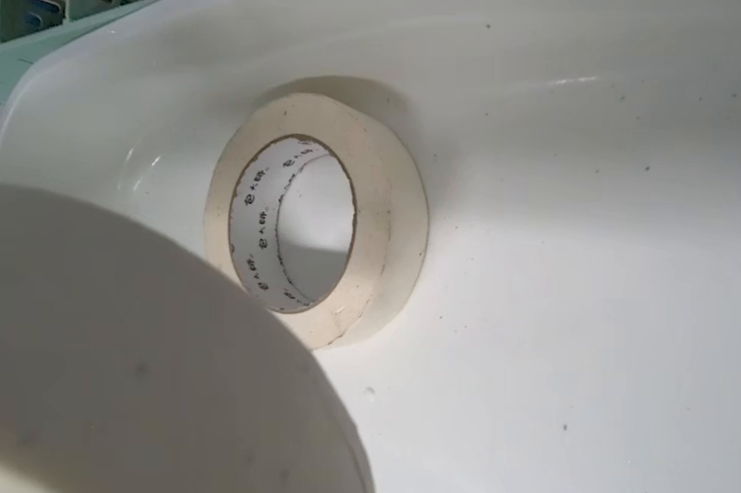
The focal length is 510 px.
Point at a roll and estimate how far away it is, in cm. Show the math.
Location: (303, 127)
Endpoints: (232, 138), (411, 291)
Apparent size = √((411 − 232)² + (291 − 138)²) = 235 px
Actual size ≈ 12.6 cm
Depth = focal length × actual size ÷ apparent size = 510 × 12.6 ÷ 235 = 27.3 cm
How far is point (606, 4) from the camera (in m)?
0.176
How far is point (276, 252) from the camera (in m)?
0.298
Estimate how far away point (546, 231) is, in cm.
21.8
